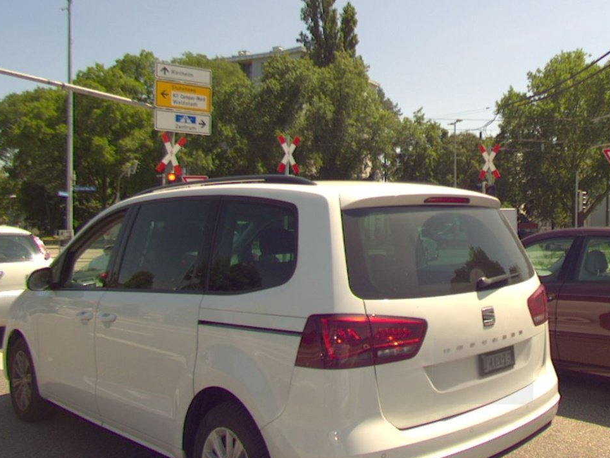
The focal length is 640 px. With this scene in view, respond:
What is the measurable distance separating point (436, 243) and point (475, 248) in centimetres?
29

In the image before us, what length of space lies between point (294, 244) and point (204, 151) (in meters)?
54.2

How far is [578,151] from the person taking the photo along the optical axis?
69.5 m

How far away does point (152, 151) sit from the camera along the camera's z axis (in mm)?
53855

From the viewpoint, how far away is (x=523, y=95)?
65.3 meters

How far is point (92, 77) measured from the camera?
210 ft

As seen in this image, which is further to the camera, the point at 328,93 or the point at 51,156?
the point at 51,156

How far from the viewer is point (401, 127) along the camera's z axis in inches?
2238

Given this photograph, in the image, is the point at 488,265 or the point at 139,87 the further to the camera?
the point at 139,87

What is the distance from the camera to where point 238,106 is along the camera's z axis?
54.9 meters

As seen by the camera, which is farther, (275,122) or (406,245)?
(275,122)

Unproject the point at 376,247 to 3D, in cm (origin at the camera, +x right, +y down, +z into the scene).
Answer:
(31, 8, 276)

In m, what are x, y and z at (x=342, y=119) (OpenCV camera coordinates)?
(3.25, -8.92, 54.06)

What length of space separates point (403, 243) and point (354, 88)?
176 feet

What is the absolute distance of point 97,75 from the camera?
210 feet

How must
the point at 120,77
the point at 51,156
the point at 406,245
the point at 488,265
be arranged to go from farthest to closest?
the point at 51,156 → the point at 120,77 → the point at 488,265 → the point at 406,245

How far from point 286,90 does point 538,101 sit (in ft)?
83.6

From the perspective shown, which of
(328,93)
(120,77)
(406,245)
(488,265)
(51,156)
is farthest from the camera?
(51,156)

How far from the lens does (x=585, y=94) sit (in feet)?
213

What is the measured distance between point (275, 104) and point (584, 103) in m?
30.8

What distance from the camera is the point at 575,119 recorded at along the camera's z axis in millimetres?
57232

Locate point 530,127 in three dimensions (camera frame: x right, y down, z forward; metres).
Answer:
(21.42, -9.39, 58.71)

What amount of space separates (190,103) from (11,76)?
502 cm
